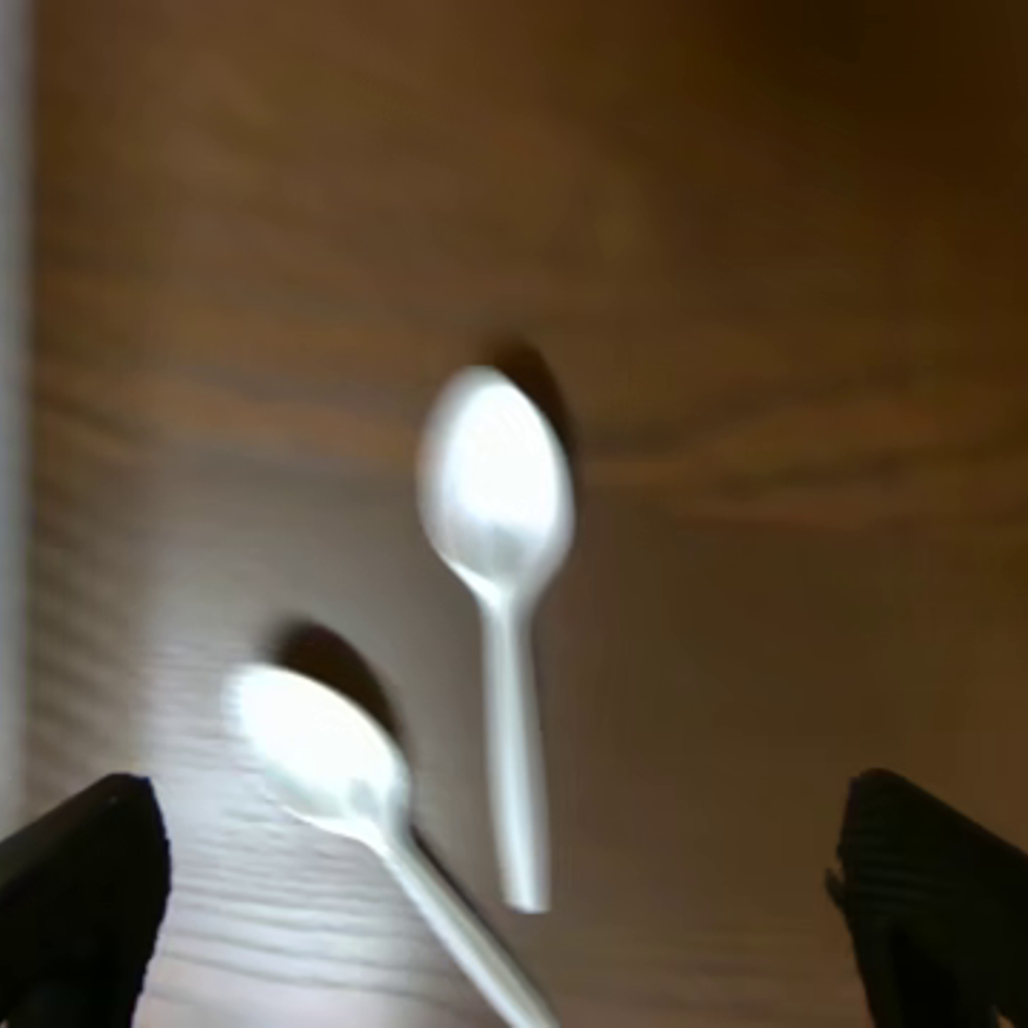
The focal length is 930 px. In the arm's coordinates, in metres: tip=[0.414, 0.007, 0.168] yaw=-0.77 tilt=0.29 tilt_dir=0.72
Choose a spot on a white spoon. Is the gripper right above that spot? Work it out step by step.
White spoon: at (498, 512)
Where the gripper would land: (475, 546)
Offset right in the picture ≈ 0.007 m
Offset up in the picture ≈ 0.010 m
Picture right, in the arm's axes = (cos(yaw), sin(yaw)) = (cos(-0.77), sin(-0.77)) = (0.718, -0.696)
Picture up, in the arm's axes = (-sin(yaw), cos(yaw)) = (0.696, 0.718)
Move = offset right × picture right + offset up × picture up = 0.007 × (0.718, -0.696) + 0.010 × (0.696, 0.718) = (0.012, 0.002) m
Target = tip + move = (0.414, 0.007) + (0.012, 0.002) = (0.426, 0.009) m
Distance to move = √(0.012² + 0.002²) = 0.012 m
Lined up (within 0.02 m)? 0.012 < 0.02, so yes
